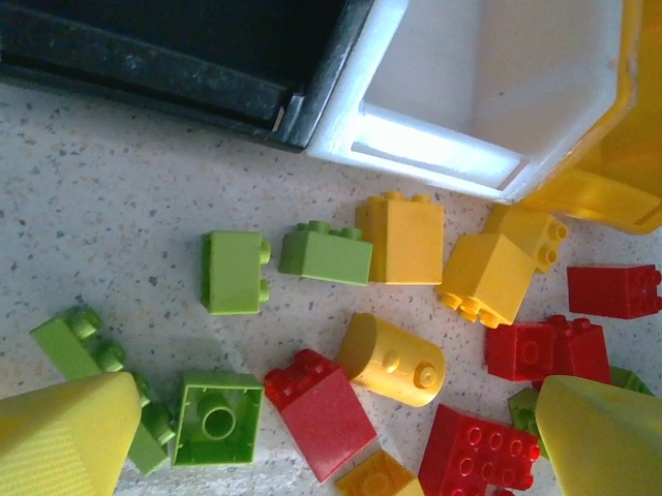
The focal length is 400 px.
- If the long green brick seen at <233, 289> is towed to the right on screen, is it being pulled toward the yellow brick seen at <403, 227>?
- Yes.
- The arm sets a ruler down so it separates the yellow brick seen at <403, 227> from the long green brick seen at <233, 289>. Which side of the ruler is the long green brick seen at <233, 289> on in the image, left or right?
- Left.
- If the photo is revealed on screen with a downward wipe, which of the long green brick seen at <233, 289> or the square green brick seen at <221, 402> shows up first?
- The long green brick.
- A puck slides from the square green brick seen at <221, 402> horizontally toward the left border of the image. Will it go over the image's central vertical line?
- No.
